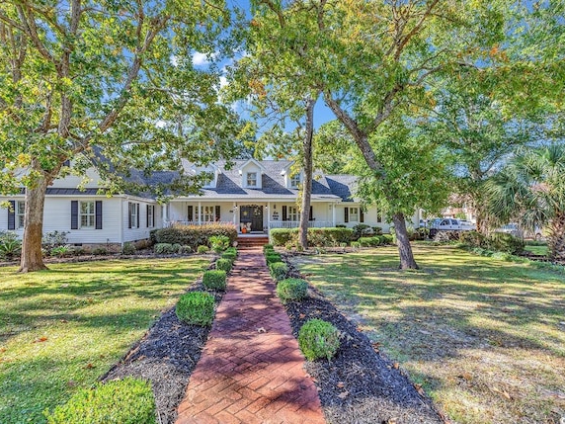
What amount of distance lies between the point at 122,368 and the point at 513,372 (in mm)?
4466

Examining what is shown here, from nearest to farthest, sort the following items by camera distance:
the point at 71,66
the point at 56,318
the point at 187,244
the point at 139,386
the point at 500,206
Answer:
the point at 139,386
the point at 56,318
the point at 71,66
the point at 500,206
the point at 187,244

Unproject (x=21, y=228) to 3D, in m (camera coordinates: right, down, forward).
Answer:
(-13.25, 0.85, 14.84)

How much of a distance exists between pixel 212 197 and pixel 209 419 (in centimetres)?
1800

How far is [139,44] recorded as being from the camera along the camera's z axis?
30.4 ft

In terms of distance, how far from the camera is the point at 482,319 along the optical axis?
17.7 ft

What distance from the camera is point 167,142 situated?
1152 cm

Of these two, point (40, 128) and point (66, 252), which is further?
point (66, 252)

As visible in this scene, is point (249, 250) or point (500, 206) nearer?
point (500, 206)

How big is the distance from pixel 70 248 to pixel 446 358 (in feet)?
52.3

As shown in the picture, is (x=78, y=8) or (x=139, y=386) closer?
(x=139, y=386)

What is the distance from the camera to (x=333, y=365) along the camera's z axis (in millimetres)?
3542

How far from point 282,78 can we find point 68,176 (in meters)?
12.8

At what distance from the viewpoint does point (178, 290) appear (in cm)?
741

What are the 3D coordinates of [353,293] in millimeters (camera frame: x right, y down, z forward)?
(1695, 1959, 7338)

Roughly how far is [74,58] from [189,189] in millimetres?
6436

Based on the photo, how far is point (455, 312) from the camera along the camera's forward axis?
5788 millimetres

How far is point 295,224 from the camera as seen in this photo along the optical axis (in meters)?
21.5

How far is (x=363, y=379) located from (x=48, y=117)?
11.4m

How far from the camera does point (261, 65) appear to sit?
9468 millimetres

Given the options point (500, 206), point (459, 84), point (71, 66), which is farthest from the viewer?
point (500, 206)

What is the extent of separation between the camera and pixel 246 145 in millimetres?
14141

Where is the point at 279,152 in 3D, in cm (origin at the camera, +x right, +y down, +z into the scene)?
(-21, -309, 1569)
